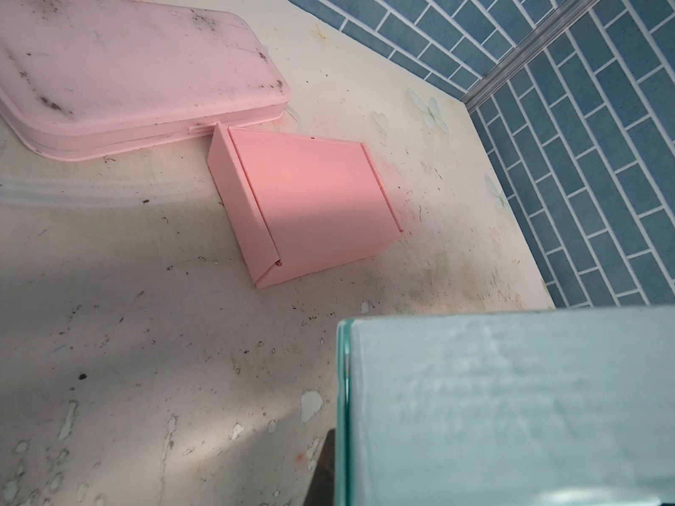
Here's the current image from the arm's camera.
[request] Looking at this photo, what's the depth of the surface at column 435, row 134?
[reply] Roughly 21.6 inches.
[request] For this image, determine the depth of the surface at column 311, row 204.
[reply] Its depth is about 9.1 inches.
[request] Which is nearer to us in this shot, the surface at column 267, row 353 or the surface at column 489, row 319?
[reply] It looks like the surface at column 489, row 319 is nearer.
[request] How far does the camera sit from the surface at column 116, row 26?
[reply] Its depth is about 8.3 inches.
[request] the depth at the surface at column 138, row 469?
[reply] The camera is 5.7 inches from the surface at column 138, row 469.
[request] What is the Euclidean distance between the surface at column 435, row 134 and the surface at column 116, row 26?
[reply] Estimated: 18.9 inches.
[request] In this picture, how far from the camera is the surface at column 126, row 467?
[reply] 5.6 inches, roughly.
